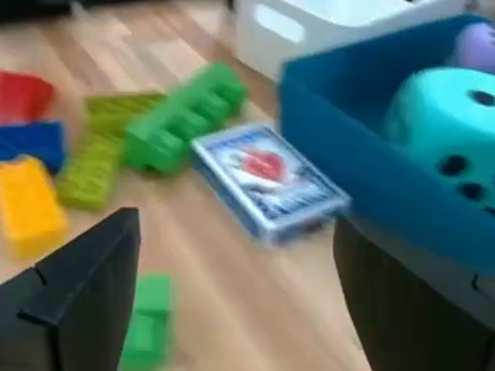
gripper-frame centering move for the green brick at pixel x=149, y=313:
left: 3.1cm, then down: 9.2cm
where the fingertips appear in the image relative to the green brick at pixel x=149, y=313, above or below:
above
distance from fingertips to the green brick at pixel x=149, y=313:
12.7cm
